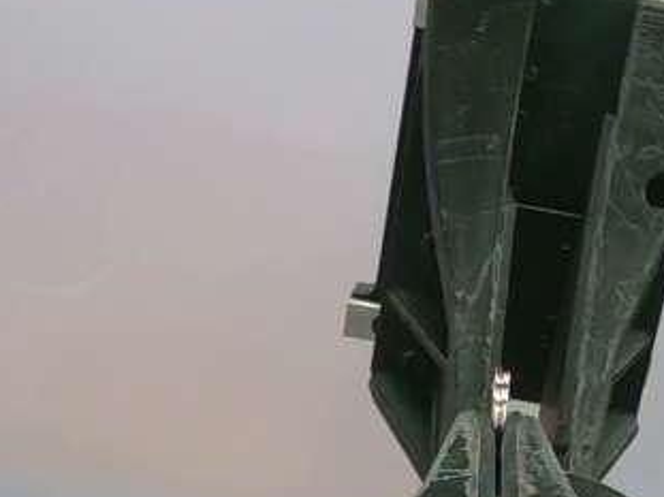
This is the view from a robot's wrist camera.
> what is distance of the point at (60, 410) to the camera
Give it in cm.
about 97.4cm
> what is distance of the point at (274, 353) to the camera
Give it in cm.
about 92.2cm
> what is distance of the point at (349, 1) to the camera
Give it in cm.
about 86.8cm
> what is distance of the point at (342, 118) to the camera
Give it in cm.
about 88.2cm
